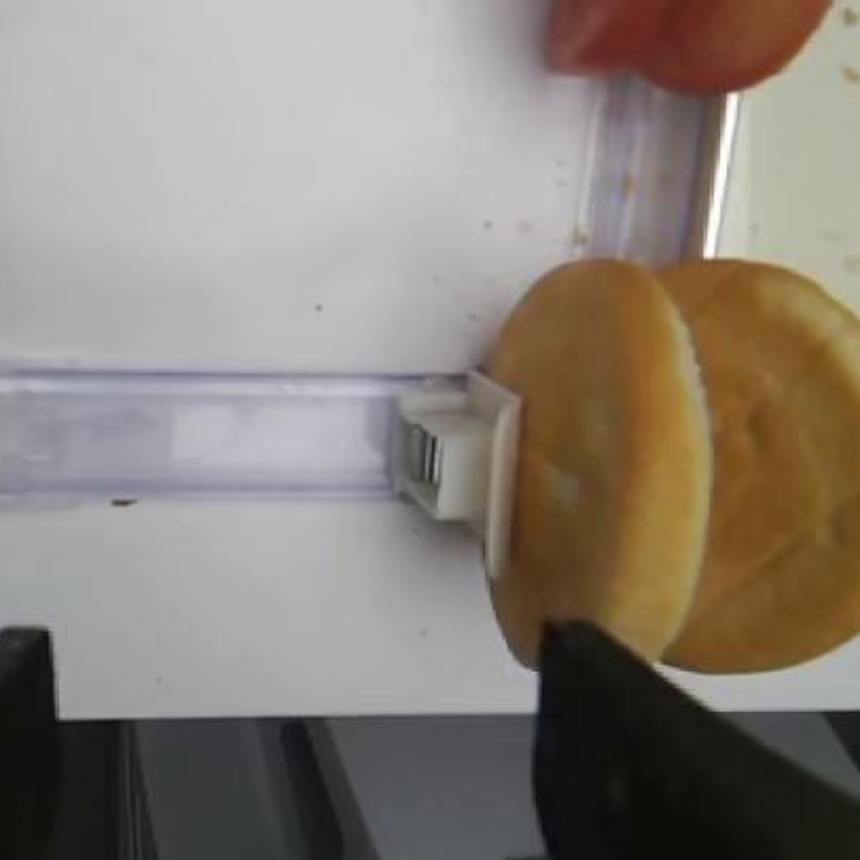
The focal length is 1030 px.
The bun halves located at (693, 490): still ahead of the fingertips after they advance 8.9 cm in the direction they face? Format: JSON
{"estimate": false}
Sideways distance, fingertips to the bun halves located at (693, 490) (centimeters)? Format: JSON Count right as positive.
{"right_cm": 7.1}
